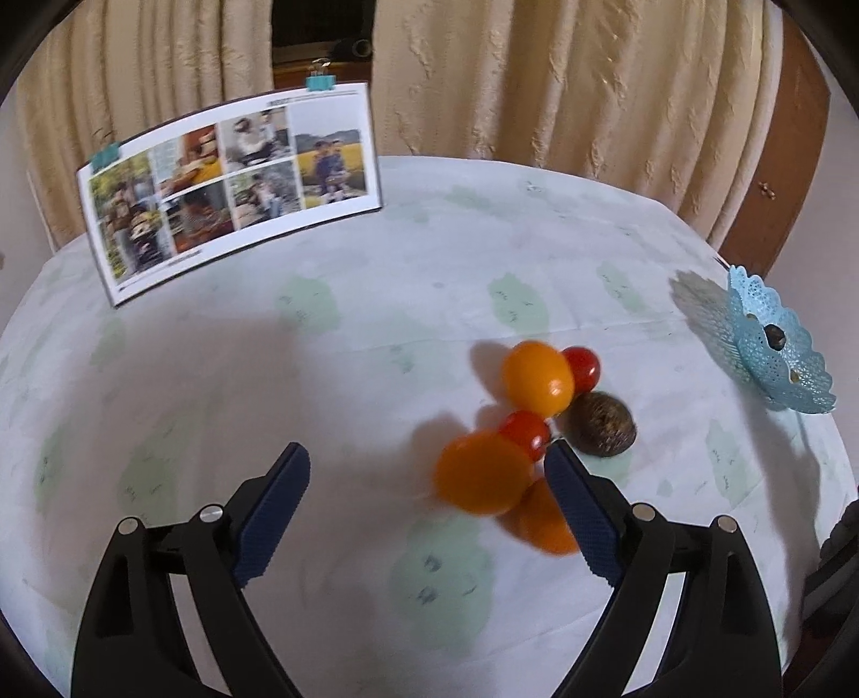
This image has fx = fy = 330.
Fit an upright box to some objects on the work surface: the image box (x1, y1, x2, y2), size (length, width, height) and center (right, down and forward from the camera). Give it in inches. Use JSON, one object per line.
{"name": "orange fruit", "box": [434, 431, 534, 516], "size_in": [1.4, 1.3, 1.2], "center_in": [0.8, 2.3, 5.3]}
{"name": "orange fruit", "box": [502, 340, 574, 419], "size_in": [1.5, 1.2, 1.2], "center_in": [2.2, 0.8, 6.7]}

